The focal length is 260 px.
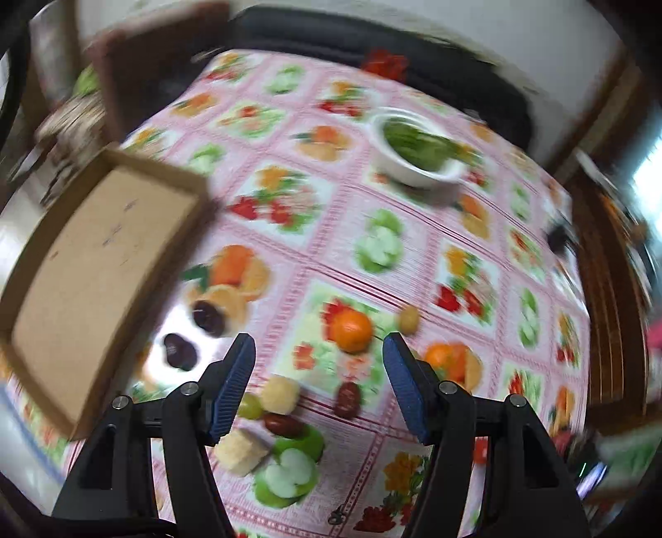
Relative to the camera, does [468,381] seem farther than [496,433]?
Yes

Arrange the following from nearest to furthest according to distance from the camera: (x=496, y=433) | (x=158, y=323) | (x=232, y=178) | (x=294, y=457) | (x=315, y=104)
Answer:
(x=496, y=433), (x=294, y=457), (x=158, y=323), (x=232, y=178), (x=315, y=104)

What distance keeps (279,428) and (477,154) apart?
519 millimetres

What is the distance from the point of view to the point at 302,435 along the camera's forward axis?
0.182 meters

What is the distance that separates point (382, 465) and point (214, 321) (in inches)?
7.73

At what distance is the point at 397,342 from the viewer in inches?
4.09

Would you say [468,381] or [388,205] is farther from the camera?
[388,205]

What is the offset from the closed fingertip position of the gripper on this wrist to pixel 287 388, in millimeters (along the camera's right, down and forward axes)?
(-23, 53, 46)

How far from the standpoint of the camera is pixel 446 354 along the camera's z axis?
20.3 centimetres

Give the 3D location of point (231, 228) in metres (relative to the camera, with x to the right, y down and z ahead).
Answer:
(-0.092, -0.046, 0.258)

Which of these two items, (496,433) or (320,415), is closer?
(496,433)

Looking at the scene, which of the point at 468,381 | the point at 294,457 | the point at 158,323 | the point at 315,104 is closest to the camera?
the point at 294,457

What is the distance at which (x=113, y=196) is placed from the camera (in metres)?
0.241

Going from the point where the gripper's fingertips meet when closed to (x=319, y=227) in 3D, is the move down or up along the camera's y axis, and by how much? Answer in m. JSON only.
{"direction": "up", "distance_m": 0.082}

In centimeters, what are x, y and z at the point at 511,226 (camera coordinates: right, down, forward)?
(33.5, -7.8, 34.5)

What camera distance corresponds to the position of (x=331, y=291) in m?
0.245

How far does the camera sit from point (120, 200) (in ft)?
0.791

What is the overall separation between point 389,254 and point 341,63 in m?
1.306

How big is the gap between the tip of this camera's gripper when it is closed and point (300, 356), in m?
0.093

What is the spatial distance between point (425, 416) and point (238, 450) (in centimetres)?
14.9

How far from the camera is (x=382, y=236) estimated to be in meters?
0.283

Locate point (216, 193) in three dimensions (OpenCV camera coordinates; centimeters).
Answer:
(-12.1, -9.2, 27.4)

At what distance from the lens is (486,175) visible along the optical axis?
373mm

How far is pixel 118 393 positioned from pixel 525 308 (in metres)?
0.498

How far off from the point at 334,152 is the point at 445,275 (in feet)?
0.732

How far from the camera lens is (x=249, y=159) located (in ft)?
1.000

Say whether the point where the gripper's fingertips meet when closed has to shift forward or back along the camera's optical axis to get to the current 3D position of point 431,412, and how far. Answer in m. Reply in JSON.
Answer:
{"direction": "back", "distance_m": 0.065}
